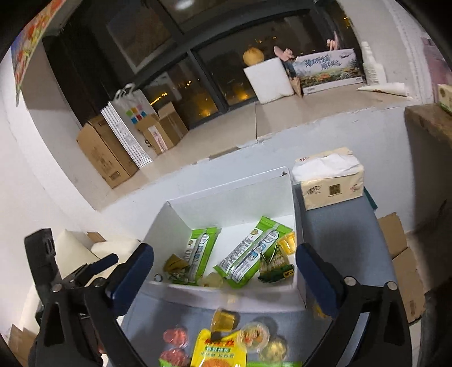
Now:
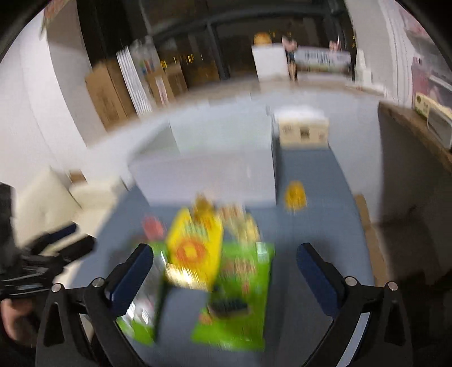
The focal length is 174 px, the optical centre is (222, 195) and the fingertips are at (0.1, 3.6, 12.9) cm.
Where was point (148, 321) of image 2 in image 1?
out of view
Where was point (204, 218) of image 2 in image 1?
[226, 339]
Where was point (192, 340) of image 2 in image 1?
out of view
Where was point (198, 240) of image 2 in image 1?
[222, 359]
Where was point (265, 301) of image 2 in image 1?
out of view
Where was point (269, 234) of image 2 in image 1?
[297, 345]
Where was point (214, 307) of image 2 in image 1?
out of view
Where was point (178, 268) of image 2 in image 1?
out of view
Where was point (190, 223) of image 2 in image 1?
[212, 346]
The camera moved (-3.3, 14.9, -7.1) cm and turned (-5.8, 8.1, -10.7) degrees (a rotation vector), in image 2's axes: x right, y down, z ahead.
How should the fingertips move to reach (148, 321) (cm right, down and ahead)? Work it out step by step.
Same point in image 1: out of view, so can't triangulate
Estimated depth ≈ 17.5 cm
Right of the camera ≈ -10.2 cm
Down from the camera ≈ 17.2 cm
From the fingertips = (right, down, depth) − fingertips = (-10.2, 17.2, 17.5) − (0.1, 3.6, 12.9) = (-10.3, 13.6, 4.6) cm
Between the fingers? no
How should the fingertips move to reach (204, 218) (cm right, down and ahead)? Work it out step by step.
Same point in image 1: (226, 339)
Lens distortion: too large to triangulate
Estimated depth ≈ 28.6 cm
Right of the camera ≈ -3.1 cm
Down from the camera ≈ 3.9 cm
From the fingertips = (right, down, depth) − fingertips = (-3.1, 3.9, 28.6) − (0.1, 3.6, 12.9) = (-3.2, 0.3, 15.7) cm
Between the fingers? no
